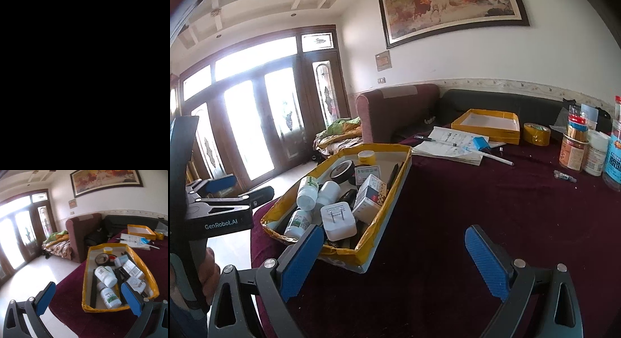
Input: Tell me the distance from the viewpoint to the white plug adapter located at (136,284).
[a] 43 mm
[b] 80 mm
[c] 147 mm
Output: c
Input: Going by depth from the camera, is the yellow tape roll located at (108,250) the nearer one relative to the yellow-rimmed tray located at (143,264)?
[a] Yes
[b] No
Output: b
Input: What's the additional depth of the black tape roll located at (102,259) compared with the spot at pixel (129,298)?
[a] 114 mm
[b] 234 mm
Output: b
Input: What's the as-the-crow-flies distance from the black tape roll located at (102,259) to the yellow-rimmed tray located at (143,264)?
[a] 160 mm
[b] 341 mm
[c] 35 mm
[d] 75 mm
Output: a
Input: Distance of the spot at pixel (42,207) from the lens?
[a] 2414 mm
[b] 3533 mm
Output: a
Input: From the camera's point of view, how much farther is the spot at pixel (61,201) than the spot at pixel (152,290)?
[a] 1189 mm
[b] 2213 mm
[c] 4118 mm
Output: b
